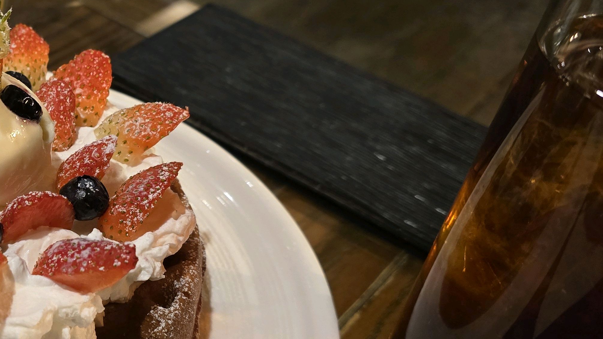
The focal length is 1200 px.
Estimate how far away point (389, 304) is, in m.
0.481
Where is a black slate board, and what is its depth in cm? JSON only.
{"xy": [309, 117], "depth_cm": 57.3}
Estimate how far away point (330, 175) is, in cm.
53.3
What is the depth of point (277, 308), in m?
0.455
